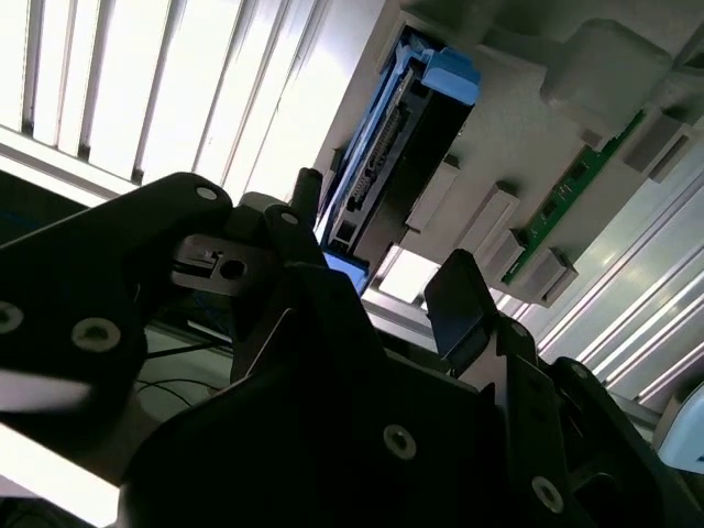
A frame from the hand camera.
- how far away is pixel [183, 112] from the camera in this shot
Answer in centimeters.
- roughly 29.4 centimeters
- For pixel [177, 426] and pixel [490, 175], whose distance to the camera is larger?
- pixel [490, 175]
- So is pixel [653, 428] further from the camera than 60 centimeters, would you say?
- no
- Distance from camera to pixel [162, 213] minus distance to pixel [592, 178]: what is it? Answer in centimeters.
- roughly -17.1 centimeters
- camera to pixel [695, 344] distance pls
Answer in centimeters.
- roughly 36.7 centimeters
